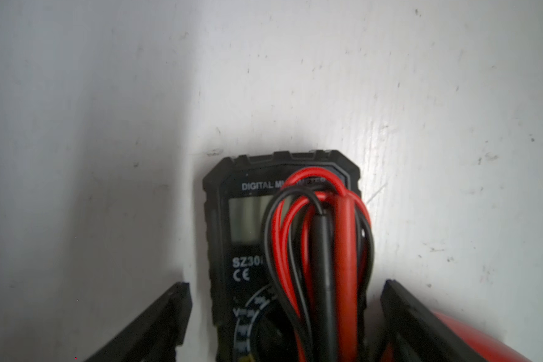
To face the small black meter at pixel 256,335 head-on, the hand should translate 1.2 centimeters to the left and 0.5 centimeters down.
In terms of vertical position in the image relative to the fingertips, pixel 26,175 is further up.
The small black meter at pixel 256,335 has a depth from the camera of 8.4 centimeters.
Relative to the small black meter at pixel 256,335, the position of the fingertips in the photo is higher.
